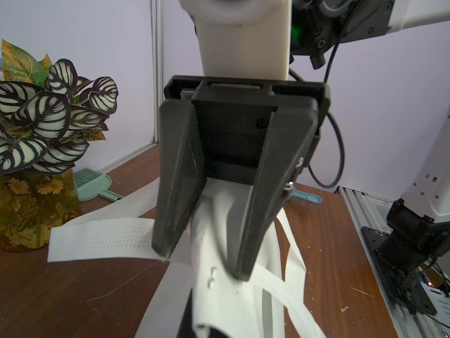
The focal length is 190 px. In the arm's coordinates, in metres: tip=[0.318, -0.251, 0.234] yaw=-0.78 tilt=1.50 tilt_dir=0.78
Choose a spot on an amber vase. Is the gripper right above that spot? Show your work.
Amber vase: at (30, 203)
Going straight down, the gripper lands at: (206, 290)
Error right in the picture ≈ -0.278 m
Error up in the picture ≈ 0.196 m
Picture right, in the arm's axes = (cos(yaw), sin(yaw)) = (cos(-0.78), sin(-0.78)) = (0.711, -0.703)
Picture up, in the arm's axes = (-sin(yaw), cos(yaw)) = (0.703, 0.711)
Move = error right · picture right + error up · picture up = -0.278 · (0.711, -0.703) + 0.196 · (0.703, 0.711) = (-0.060, 0.335) m
Target = tip + move = (0.318, -0.251) + (-0.060, 0.335) = (0.258, 0.084) m
Length of the move = √((-0.060)² + 0.335²) = 0.340 m
Lined up (within 0.02 m)? 0.340 ≥ 0.02, so no
